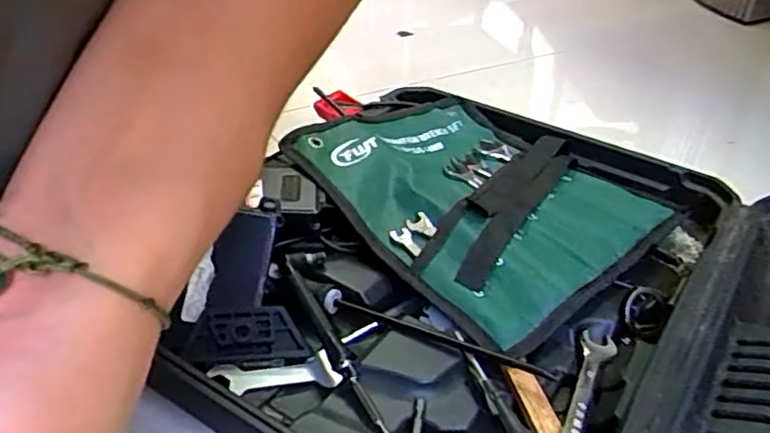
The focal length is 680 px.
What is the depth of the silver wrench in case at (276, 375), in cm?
42.7
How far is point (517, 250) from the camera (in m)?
0.51
